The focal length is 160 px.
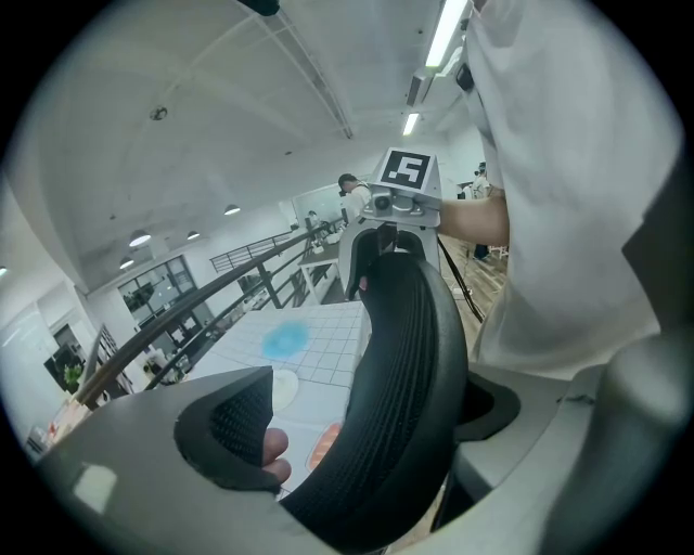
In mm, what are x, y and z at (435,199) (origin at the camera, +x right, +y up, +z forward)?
(99, 94, 172)

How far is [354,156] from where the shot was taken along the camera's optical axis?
13.962 feet

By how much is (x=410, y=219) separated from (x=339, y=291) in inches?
95.16

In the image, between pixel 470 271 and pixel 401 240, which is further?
pixel 470 271

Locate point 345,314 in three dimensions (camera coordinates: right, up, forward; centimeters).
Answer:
(-2.8, -16.7, 74.7)

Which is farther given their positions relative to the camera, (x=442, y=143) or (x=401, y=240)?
(x=442, y=143)

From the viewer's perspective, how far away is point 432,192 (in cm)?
16.7

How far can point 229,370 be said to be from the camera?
54.7 centimetres

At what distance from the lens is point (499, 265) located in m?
2.091

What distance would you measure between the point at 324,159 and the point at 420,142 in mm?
2914

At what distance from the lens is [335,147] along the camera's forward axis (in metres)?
4.149

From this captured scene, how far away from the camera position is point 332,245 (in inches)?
89.12

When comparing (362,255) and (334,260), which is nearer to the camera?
(362,255)

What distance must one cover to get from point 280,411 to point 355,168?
18.213 ft

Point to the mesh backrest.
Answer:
(396, 358)

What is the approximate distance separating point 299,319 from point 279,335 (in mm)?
130

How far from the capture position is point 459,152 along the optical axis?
330.8 centimetres

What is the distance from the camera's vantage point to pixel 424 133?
3.600 metres
